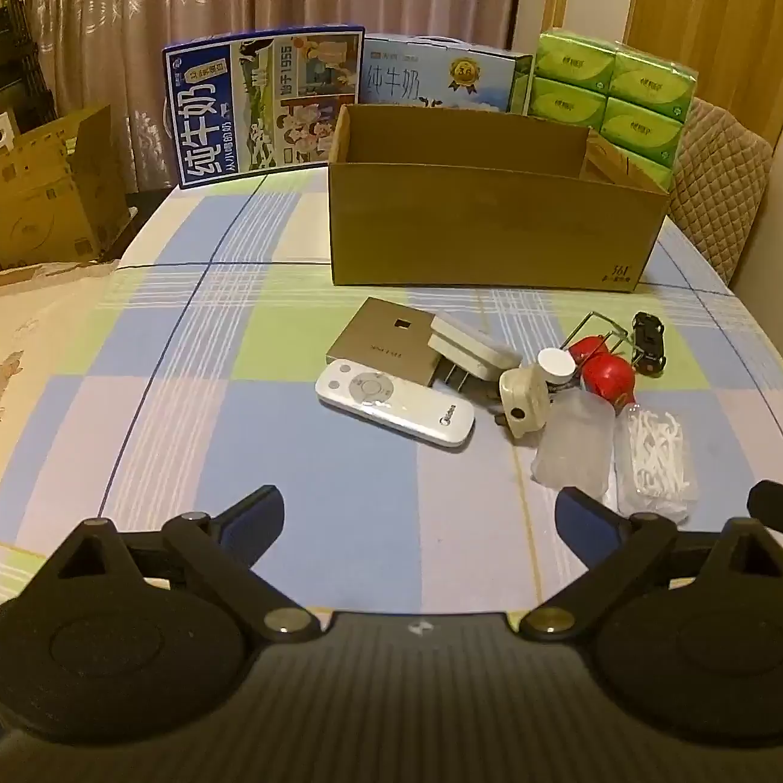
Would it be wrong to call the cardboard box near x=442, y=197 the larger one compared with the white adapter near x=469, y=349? no
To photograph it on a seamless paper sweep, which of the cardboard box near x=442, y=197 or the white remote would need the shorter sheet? the white remote
